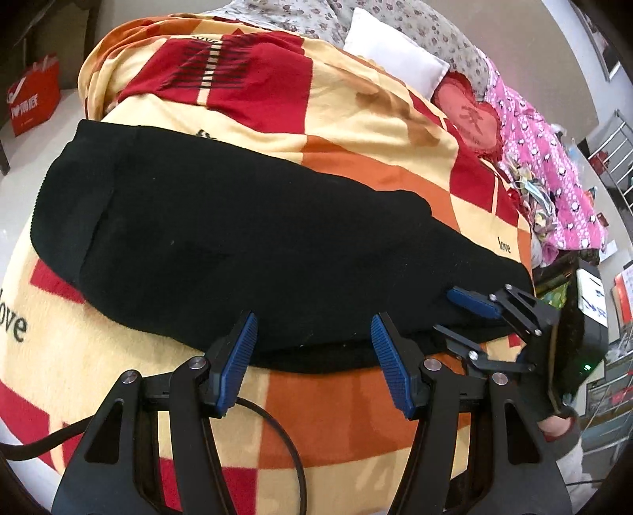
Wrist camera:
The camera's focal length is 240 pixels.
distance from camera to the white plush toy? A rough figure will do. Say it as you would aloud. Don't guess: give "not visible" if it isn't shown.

not visible

Determine whether the point at [377, 103] is positioned at a distance of less than 40 centimetres from the camera.

yes

